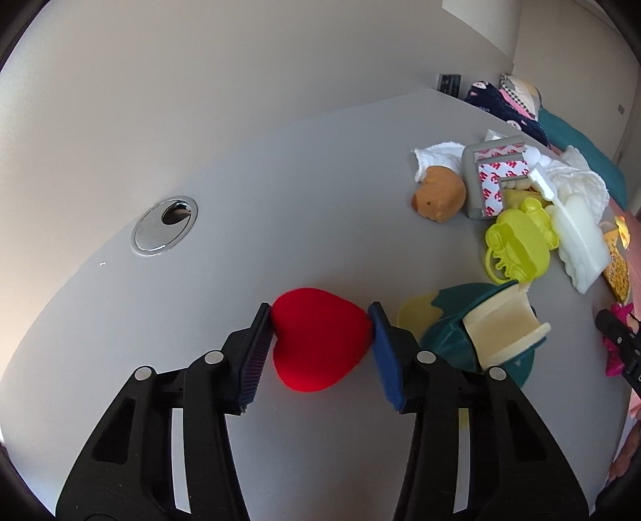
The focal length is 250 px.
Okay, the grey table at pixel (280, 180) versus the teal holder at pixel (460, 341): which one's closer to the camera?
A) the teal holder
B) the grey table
A
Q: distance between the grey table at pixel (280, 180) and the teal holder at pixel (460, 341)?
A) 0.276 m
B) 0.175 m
B
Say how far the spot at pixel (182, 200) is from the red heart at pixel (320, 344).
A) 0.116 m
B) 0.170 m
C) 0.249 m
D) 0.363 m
B
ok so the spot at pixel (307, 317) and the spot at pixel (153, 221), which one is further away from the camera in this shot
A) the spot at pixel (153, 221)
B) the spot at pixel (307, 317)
A
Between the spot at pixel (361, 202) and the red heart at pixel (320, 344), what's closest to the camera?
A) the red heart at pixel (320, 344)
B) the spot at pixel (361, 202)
A
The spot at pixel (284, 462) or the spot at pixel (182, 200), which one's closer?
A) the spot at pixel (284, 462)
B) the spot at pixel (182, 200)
A
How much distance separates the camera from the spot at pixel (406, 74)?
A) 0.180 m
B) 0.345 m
B
